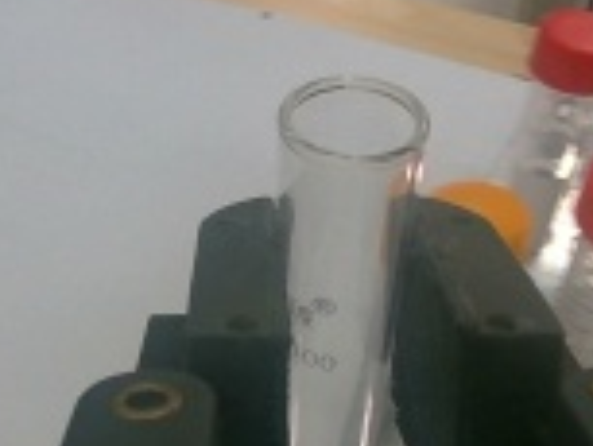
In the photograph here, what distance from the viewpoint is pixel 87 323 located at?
0.996 feet

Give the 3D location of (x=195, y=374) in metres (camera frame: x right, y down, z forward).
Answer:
(-0.009, 0.014, 0.078)

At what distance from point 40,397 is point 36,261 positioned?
68 mm

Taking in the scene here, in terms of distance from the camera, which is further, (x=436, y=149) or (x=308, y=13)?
(x=308, y=13)

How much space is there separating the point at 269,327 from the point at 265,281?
10 millimetres

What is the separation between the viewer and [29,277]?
321mm

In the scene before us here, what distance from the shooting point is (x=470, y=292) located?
0.272 feet

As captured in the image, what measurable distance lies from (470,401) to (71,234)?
0.933 ft

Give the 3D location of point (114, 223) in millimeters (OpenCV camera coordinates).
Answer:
(-75, 0, 347)

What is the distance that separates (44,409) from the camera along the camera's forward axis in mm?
274

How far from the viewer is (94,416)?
0.070 metres

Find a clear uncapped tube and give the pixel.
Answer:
(350, 203)

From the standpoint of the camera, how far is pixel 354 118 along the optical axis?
3.87 inches

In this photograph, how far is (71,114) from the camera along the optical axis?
16.01 inches

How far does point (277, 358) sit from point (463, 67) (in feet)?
1.297

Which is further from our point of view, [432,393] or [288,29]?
[288,29]

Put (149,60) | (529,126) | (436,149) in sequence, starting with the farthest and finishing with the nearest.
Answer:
(149,60) > (436,149) > (529,126)

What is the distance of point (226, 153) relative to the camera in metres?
0.387
